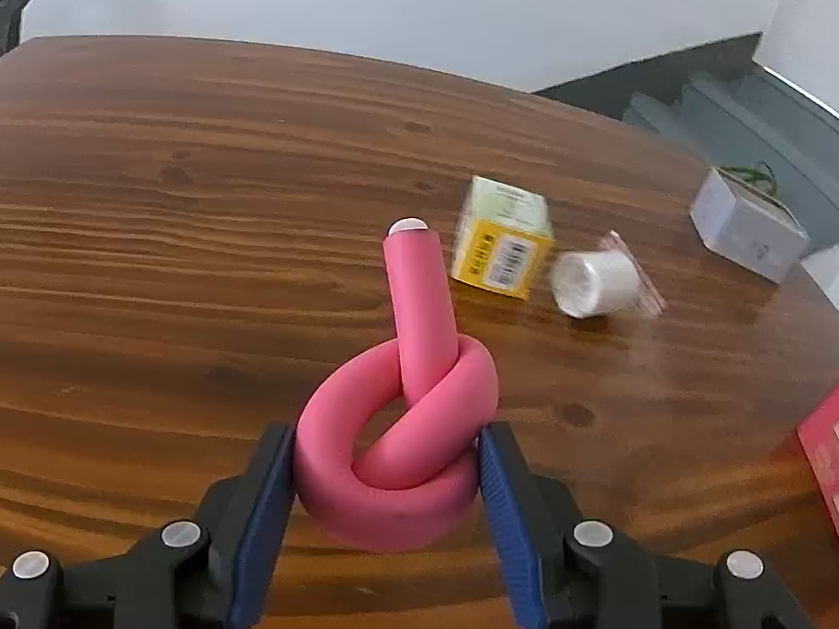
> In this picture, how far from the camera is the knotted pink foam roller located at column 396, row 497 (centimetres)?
Approx. 10.6 centimetres.
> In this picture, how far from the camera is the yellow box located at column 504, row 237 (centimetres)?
Approx. 27.1 centimetres.
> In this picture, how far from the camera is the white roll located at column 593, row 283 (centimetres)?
Approx. 27.1 centimetres.
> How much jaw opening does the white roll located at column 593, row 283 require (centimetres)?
Approx. 3.5 centimetres.
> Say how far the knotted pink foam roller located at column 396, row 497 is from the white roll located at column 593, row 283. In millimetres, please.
Approx. 206 millimetres.
